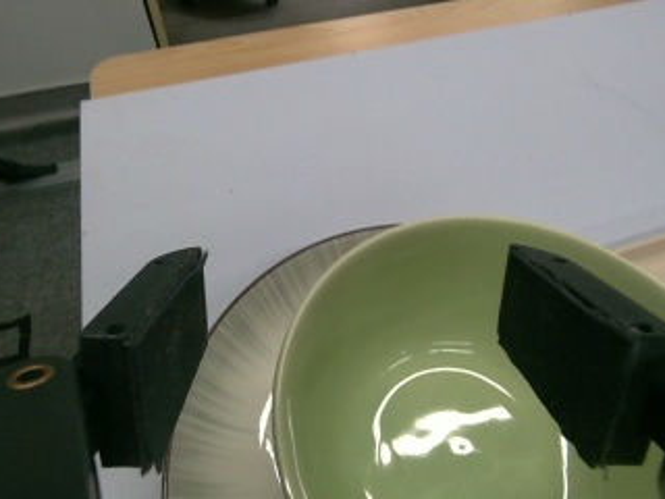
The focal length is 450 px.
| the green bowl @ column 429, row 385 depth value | 17.5cm |
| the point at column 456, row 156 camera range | 27.1cm |
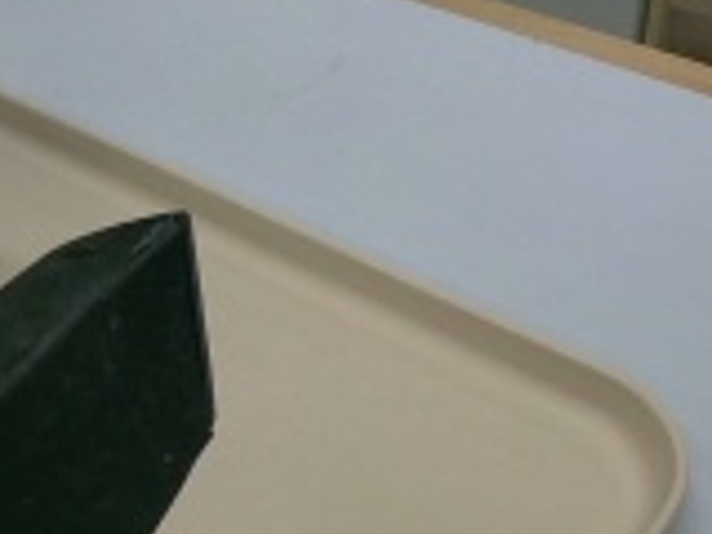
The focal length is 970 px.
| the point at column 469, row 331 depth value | 25.8cm |
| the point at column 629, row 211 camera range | 32.9cm |
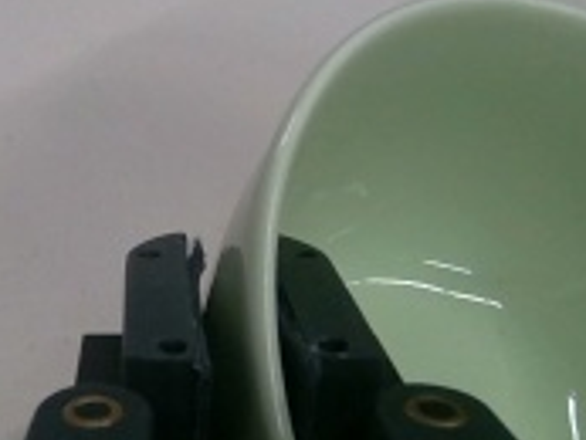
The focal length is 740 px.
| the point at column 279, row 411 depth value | 7.1cm |
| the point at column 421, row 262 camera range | 15.0cm |
